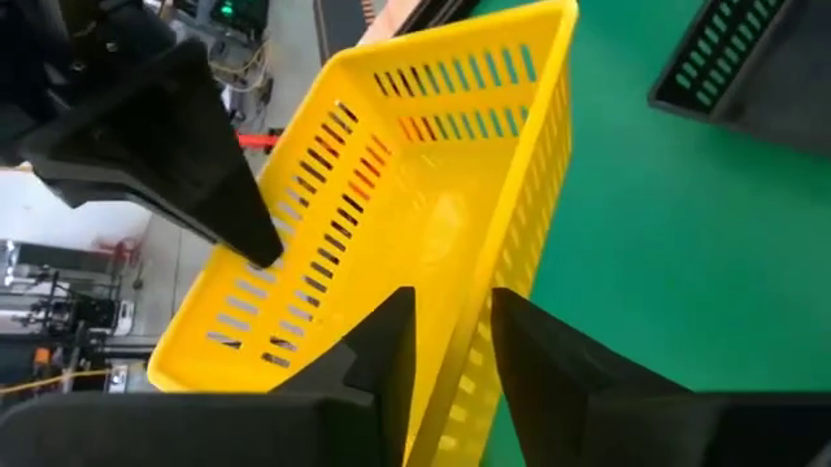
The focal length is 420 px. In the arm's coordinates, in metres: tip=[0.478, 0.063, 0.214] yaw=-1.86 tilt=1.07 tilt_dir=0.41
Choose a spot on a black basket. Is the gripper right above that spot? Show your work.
Black basket: pixel (745, 77)
Going straight down, the gripper lands at: (722, 362)
Error right in the picture ~ 0.054 m
Error up in the picture ~ 0.161 m
Picture right, in the arm's axes = (cos(yaw), sin(yaw)) = (cos(-1.86), sin(-1.86)) = (-0.285, -0.958)
Picture up, in the arm's axes = (-sin(yaw), cos(yaw)) = (0.958, -0.285)
Move = error right * picture right + error up * picture up = 0.054 * (-0.285, -0.958) + 0.161 * (0.958, -0.285) = (0.139, -0.098) m
Goal = tip + move = (0.478, 0.063) + (0.139, -0.098) = (0.617, -0.035) m
Length of the move = sqrt(0.139**2 + (-0.098)**2) = 0.170 m
Lined up (within 0.02 m)? 0.170 >= 0.02, so no
